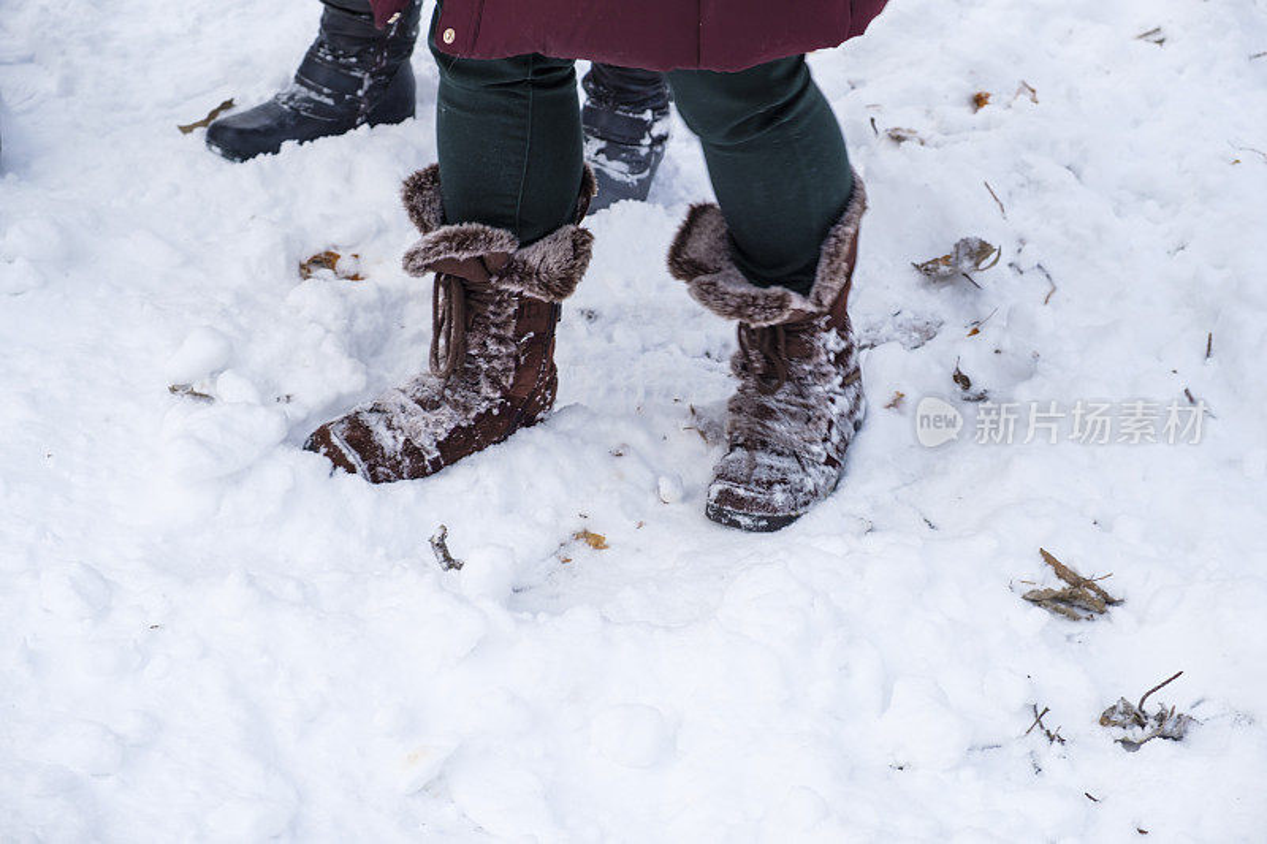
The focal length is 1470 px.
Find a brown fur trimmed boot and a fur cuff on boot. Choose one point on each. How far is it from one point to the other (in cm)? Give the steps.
Brown fur trimmed boot: pixel (779, 371), depth ~ 134.9 cm
Fur cuff on boot: pixel (741, 293), depth ~ 127.8 cm
Gap across the image ~ 7.7 cm
Depth gap = 134.9 - 127.8 = 7.1 cm
Total distance = sqrt(gap across the image**2 + depth gap**2) = sqrt(7.7**2 + 7.1**2) = 10.5 cm
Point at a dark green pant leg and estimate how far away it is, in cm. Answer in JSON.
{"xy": [770, 163], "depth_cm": 121.5}
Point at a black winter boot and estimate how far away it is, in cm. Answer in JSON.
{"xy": [624, 130], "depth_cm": 169.0}
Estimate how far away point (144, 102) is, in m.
1.76
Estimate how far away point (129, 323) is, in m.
1.40
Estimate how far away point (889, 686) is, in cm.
112.9
